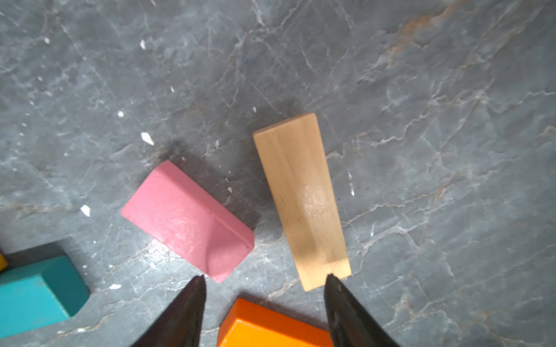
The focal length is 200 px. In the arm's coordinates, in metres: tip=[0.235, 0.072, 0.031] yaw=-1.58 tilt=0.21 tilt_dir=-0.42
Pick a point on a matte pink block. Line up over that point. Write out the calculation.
Matte pink block: pixel (170, 207)
Where the gripper would land: (268, 248)
Gap right in the image ≈ -0.047 m
Gap up in the image ≈ 0.035 m
Image right, in the arm's axes = (cos(yaw), sin(yaw)) = (cos(-1.58), sin(-1.58)) = (-0.009, -1.000)
Image up, in the arm's axes = (-sin(yaw), cos(yaw)) = (1.000, -0.009)
Move = gap right × image right + gap up × image up = -0.047 × (-0.009, -1.000) + 0.035 × (1.000, -0.009) = (0.035, 0.047) m
Goal = tip + move = (0.235, 0.072) + (0.035, 0.047) = (0.270, 0.119) m
Length of the move = √(0.035² + 0.047²) = 0.059 m
Lined up before moving (within 0.02 m)? 0.059 ≥ 0.02, so no
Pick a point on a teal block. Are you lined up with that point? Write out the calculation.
Teal block: pixel (43, 289)
Where the gripper would land: (268, 248)
Gap right in the image ≈ -0.113 m
Gap up in the image ≈ -0.004 m
Image right, in the arm's axes = (cos(yaw), sin(yaw)) = (cos(-1.58), sin(-1.58)) = (-0.009, -1.000)
Image up, in the arm's axes = (-sin(yaw), cos(yaw)) = (1.000, -0.009)
Move = gap right × image right + gap up × image up = -0.113 × (-0.009, -1.000) + (-0.004) × (1.000, -0.009) = (-0.003, 0.113) m
Goal = tip + move = (0.235, 0.072) + (-0.003, 0.113) = (0.232, 0.185) m
Length of the move = √((-0.003)² + 0.113²) = 0.113 m
Lined up (within 0.02 m)? 0.113 ≥ 0.02, so no
